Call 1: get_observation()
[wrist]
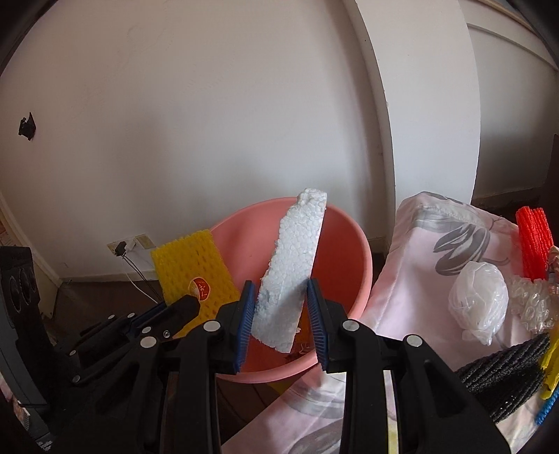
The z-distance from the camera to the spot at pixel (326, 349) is 7.0 cm.
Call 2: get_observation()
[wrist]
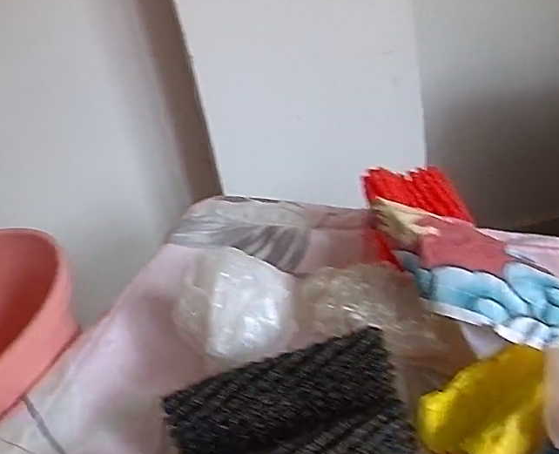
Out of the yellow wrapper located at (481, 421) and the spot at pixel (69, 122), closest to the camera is the yellow wrapper located at (481, 421).
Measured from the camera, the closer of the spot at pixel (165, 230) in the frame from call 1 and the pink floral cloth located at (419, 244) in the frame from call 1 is the pink floral cloth located at (419, 244) in the frame from call 1.
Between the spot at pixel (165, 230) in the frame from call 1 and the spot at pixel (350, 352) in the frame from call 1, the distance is 91.7 cm.
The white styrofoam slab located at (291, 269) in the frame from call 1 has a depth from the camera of 12.3 cm.
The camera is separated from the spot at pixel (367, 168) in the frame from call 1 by 56.5 cm.
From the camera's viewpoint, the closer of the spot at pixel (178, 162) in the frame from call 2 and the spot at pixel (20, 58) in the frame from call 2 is the spot at pixel (20, 58) in the frame from call 2.
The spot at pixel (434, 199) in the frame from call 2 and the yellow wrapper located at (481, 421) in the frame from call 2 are 15.1 cm apart.
